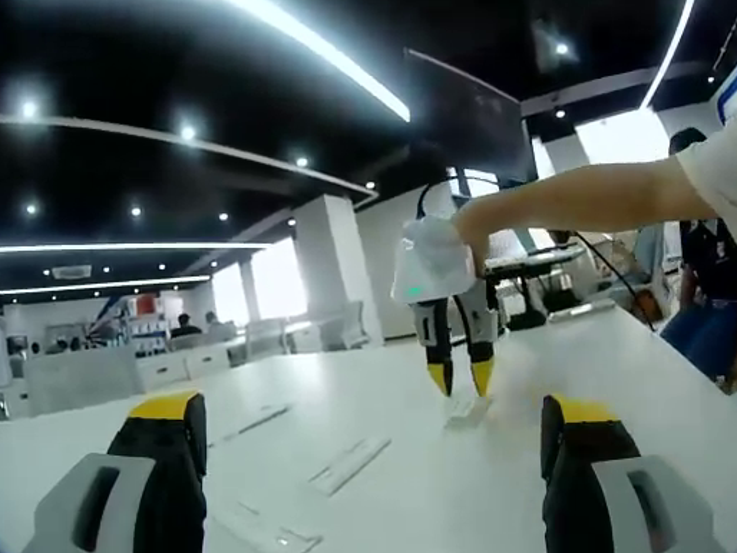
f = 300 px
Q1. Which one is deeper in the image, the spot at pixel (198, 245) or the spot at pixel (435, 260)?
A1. the spot at pixel (198, 245)

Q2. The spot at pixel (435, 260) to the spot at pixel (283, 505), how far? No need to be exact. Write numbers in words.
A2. twenty-five centimetres

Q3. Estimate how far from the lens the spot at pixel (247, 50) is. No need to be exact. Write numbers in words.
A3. one hundred eighty-one centimetres

